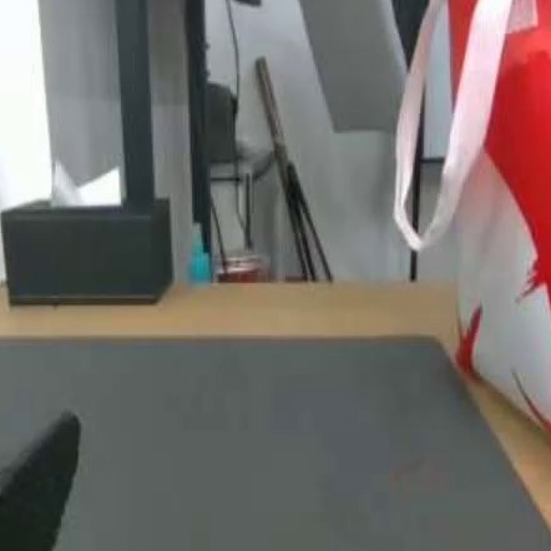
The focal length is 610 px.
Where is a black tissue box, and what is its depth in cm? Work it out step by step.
Location: (69, 254)
Edge pixels: (4, 254), (171, 250)
Size in the image = sqrt((171 - 4)^2 + (254 - 250)^2) = 167 px
Real size: about 21.5 cm
Distance from the camera = focal length * real size / size in the image = 610 * 21.5 / 167 = 78.5 cm
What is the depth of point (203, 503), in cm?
38.6
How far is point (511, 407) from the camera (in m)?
0.509
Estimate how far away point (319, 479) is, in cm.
40.8
